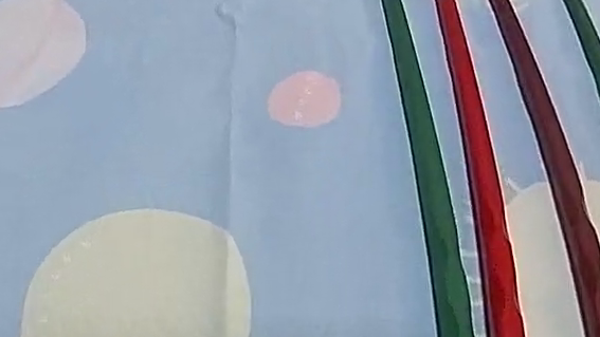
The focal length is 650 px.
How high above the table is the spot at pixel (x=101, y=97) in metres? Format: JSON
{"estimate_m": 0.000}

